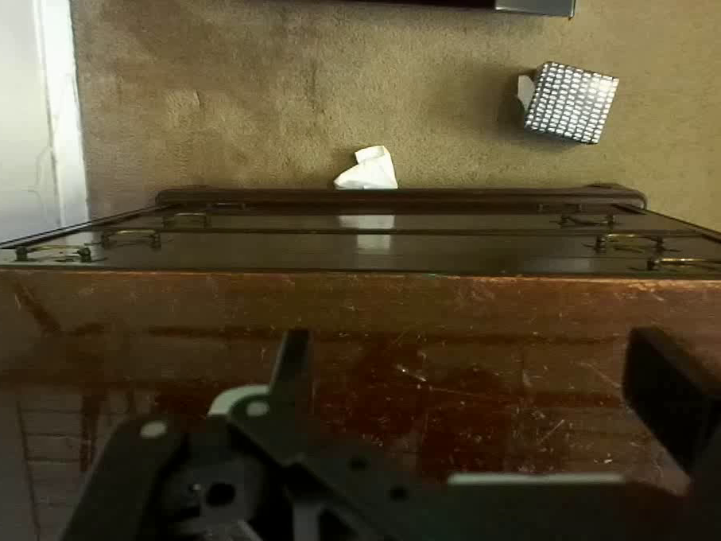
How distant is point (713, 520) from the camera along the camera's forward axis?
0.248 feet

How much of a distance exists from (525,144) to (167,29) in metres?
0.771

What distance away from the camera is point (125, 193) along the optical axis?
1.313 meters

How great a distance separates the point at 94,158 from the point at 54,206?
13.7 cm

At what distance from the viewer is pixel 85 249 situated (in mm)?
614

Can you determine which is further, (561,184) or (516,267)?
(561,184)

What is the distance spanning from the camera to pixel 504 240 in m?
0.713

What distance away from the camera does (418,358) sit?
1.460ft

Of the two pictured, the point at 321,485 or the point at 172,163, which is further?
the point at 172,163

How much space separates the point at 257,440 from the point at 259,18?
1.217 m

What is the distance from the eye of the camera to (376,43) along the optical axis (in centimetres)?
117.2

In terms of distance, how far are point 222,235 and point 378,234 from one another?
20.2 centimetres

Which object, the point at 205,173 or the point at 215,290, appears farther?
the point at 205,173

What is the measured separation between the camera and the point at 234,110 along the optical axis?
1.236 meters

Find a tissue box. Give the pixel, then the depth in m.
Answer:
(571, 103), 1.066 m

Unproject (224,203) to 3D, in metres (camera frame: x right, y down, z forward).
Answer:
(-0.265, -0.131, 1.140)

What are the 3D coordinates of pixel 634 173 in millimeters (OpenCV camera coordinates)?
(552, -195, 1177)

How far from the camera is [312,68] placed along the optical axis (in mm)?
1197
